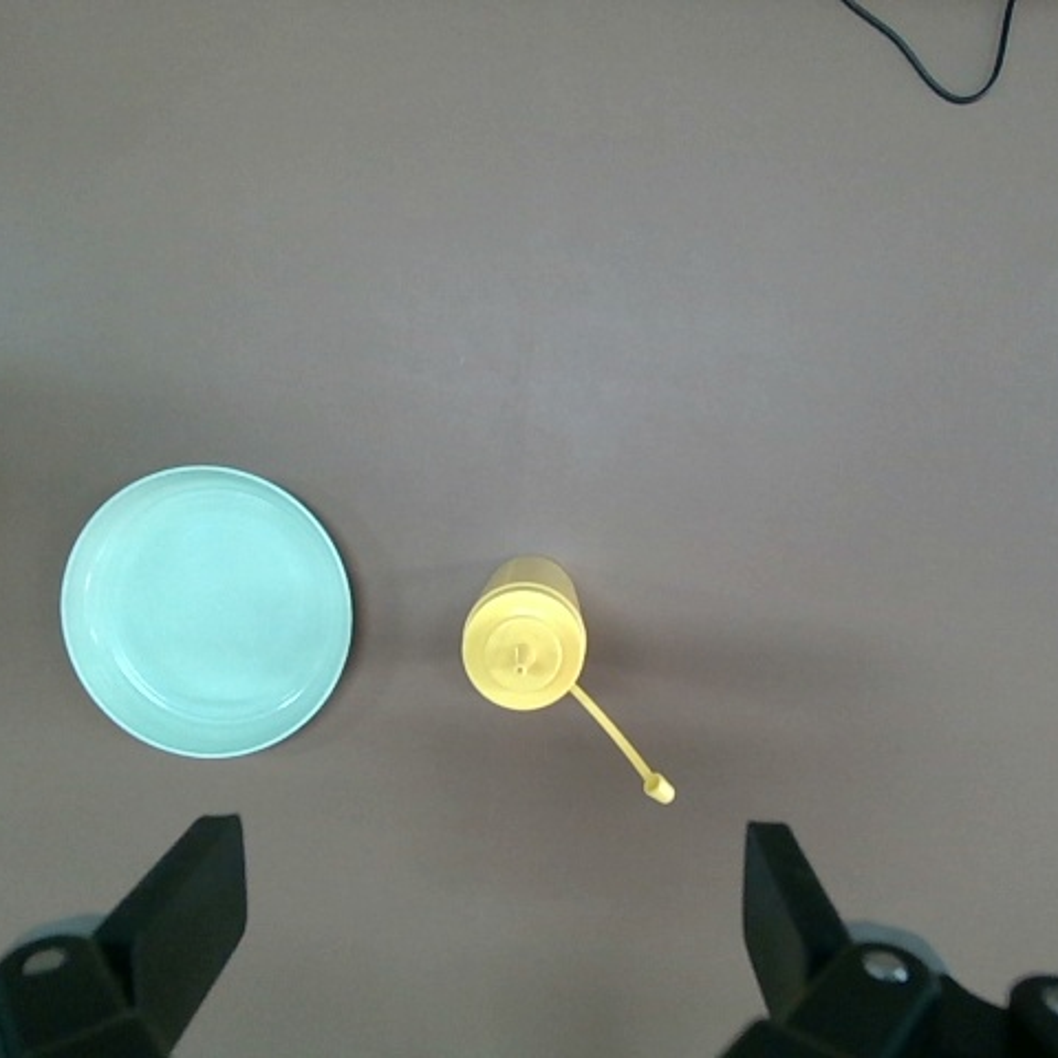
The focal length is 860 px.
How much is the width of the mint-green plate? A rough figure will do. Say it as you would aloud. one hundred ninety-six millimetres
